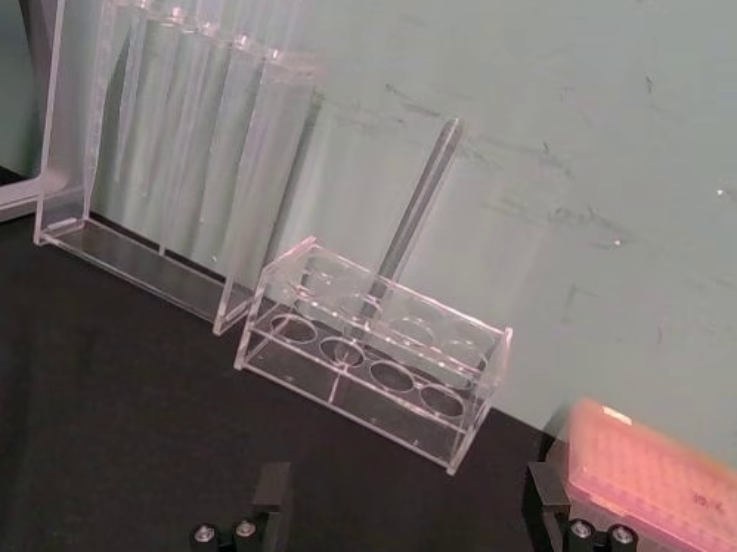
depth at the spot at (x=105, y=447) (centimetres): 28.8
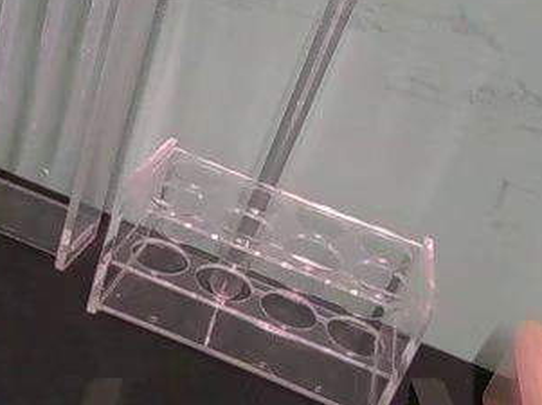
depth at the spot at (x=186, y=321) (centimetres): 36.5
